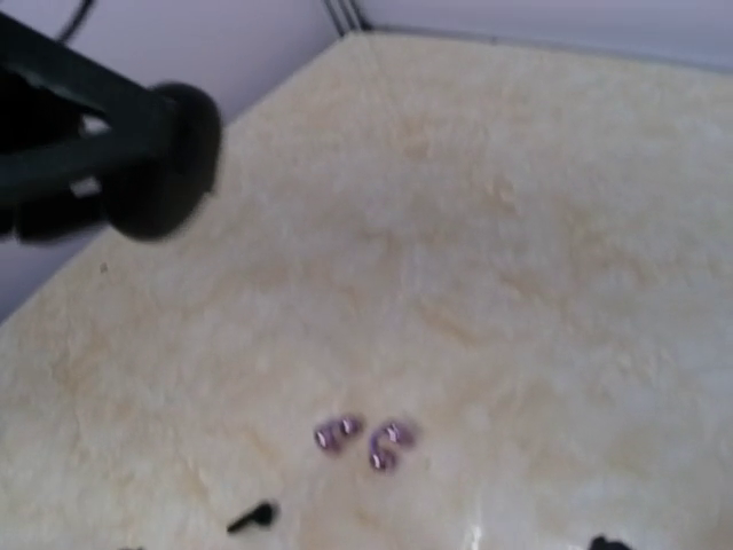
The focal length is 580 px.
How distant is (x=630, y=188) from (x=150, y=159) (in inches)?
13.93

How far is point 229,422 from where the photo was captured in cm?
40.0

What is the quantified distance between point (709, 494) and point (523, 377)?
0.398 feet

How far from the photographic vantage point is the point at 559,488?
0.914 ft

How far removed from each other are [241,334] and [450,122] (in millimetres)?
280

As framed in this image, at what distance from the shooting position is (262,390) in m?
0.41

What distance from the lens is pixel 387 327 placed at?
0.40 meters

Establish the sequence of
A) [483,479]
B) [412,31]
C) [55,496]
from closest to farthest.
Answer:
[483,479], [55,496], [412,31]

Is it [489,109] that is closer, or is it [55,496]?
[55,496]

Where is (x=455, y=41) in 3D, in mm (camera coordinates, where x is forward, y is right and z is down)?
(669, 113, -280)

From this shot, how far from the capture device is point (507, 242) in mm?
410

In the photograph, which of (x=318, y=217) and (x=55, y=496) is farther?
(x=318, y=217)

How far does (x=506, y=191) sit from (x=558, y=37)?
27.0 cm

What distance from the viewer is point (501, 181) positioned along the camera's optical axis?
0.46m

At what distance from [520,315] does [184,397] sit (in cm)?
25.7

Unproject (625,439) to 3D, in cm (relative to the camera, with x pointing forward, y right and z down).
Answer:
(28.1, 13.7, 8.5)

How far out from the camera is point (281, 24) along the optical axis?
81.7cm

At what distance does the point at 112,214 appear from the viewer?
162mm

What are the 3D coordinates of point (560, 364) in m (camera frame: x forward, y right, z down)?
(0.327, 0.116, 0.052)

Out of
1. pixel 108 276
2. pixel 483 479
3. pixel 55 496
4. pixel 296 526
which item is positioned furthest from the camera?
pixel 108 276

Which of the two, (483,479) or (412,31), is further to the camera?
(412,31)

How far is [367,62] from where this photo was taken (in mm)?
726

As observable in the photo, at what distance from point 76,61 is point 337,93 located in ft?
1.91
